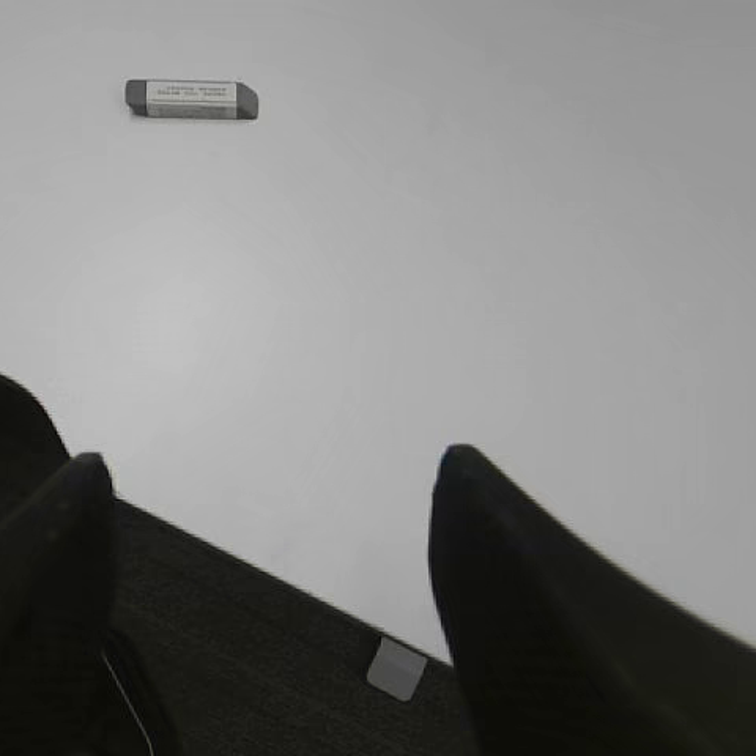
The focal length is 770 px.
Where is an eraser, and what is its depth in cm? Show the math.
Location: (192, 98)
Edges: (124, 98), (257, 101)
Span in pixels = sqrt((257 - 124)^2 + (101 - 98)^2) = 133 px
Actual span ≈ 6.4 cm
Depth = focal length * actual span / span in pixels = 770 * 6.4 / 133 = 37.1 cm
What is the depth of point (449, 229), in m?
0.368
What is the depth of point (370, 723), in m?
0.929
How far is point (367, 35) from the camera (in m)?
0.408
